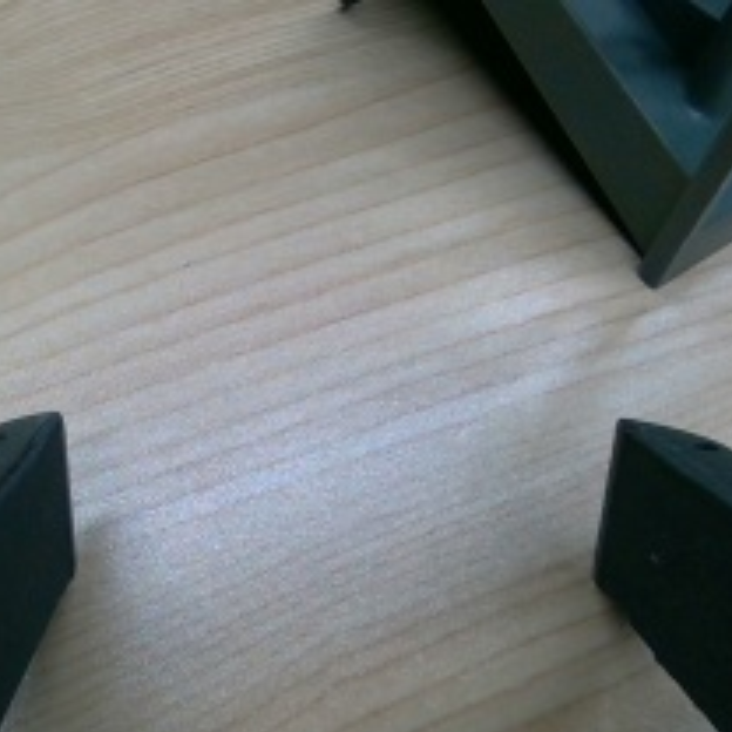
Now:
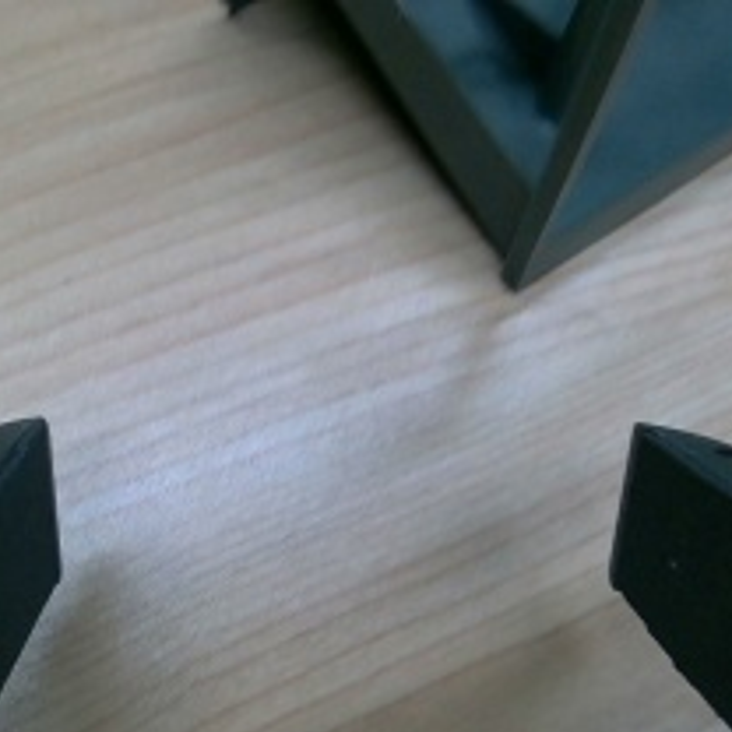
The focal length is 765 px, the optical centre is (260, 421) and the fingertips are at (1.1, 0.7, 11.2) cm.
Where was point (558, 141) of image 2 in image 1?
[724, 124]
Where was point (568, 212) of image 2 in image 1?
[724, 202]
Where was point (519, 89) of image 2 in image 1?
[666, 74]
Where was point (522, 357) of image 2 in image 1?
[665, 353]
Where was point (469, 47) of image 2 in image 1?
[616, 28]
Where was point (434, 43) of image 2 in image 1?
[582, 21]
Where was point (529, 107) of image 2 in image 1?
[678, 93]
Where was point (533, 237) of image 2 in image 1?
[686, 228]
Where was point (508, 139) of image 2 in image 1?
[660, 124]
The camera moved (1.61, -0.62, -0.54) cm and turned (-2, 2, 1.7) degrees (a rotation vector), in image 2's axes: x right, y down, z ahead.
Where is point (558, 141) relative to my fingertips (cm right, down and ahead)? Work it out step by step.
Match in image 1: (724, 124)
Lens distortion: small
Without the rotation = (724, 124) rotated by (2, -2, -1.7) degrees = (685, 86)
Shift in x = 685 - 558 = 127 px
Pixels from centre = 685 - 260 = 425 px
Depth = (focal length × move right - pixels from centre × move ahead) / shift = (765 × 1.61 - 425 × (-0.54)) / 127 = (1231.65 - (-229.5)) / 127 = 1461.15 / 127 = 11.5 cm
Right of the camera = (x - centre x) × depth / focal length = (558 - 260) × 11.5 / 765 = 4.5 cm
Down from the camera = (y - centre y) × depth / focal length = (141 - 421) × 11.5 / 765 = -4.2 cm
Offset = (right, down, depth) - fingertips = (4.5, -4.2, 11.5) - (1.1, 0.7, 11.2) = (3.4, -4.9, 0.3) cm
If I closed now, would that point be between the fingertips? no
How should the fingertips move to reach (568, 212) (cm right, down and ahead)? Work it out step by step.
Match in image 1: (724, 202)
Lens distortion: small
Without the rotation = (724, 202) rotated by (2, -2, -1.7) degrees = (686, 164)
Shift in x = 686 - 568 = 118 px
Pixels from centre = 686 - 260 = 426 px
Depth = (focal length × move right - pixels from centre × move ahead) / shift = (765 × 1.61 - 426 × (-0.54)) / 118 = (1231.65 - (-230.04)) / 118 = 1461.69 / 118 = 12.4 cm
Right of the camera = (x - centre x) × depth / focal length = (568 - 260) × 12.4 / 765 = 5.0 cm
Down from the camera = (y - centre y) × depth / focal length = (212 - 421) × 12.4 / 765 = -3.4 cm
Offset = (right, down, depth) - fingertips = (5.0, -3.4, 12.4) - (1.1, 0.7, 11.2) = (3.9, -4.1, 1.2) cm
If I closed now, would that point be between the fingertips? no
